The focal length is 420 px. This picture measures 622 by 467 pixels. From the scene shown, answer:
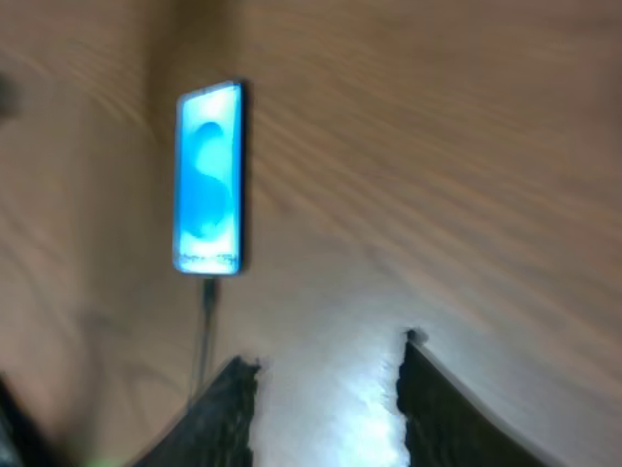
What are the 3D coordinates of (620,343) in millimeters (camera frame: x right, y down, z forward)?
(154, 54, 207)

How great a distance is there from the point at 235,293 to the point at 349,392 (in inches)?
4.73

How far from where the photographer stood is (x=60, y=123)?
0.505 m

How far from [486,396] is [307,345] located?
12.2 cm

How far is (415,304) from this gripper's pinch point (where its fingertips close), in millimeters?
180

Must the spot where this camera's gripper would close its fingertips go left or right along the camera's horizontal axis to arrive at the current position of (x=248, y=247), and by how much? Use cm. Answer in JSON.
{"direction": "left", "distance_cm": 5.0}

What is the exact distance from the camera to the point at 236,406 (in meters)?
0.087

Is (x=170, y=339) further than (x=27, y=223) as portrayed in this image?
No

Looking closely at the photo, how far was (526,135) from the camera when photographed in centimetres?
23.3

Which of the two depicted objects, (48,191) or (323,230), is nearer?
(323,230)

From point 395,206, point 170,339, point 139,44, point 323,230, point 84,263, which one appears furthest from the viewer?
point 84,263

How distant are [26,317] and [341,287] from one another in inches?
17.80

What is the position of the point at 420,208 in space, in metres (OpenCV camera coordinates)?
(0.069, -0.016, 0.264)

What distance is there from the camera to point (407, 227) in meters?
0.268

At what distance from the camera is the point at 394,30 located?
10.99 inches

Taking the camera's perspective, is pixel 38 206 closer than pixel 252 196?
No

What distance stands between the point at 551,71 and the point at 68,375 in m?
0.533

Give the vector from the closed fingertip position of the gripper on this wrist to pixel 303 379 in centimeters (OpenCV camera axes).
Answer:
(-0.5, 7.1, 20.9)

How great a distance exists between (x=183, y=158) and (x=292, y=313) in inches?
6.69

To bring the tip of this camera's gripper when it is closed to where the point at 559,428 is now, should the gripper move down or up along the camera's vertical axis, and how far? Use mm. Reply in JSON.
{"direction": "down", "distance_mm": 68}

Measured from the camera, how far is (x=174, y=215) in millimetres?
386

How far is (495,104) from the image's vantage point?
24.3cm

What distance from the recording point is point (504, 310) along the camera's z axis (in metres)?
0.235

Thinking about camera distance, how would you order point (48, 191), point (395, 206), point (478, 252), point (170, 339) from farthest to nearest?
point (48, 191), point (170, 339), point (395, 206), point (478, 252)

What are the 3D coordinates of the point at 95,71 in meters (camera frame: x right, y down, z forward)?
(-0.242, -0.181, 0.470)

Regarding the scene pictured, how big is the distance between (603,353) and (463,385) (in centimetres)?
7.4

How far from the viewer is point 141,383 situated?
400mm
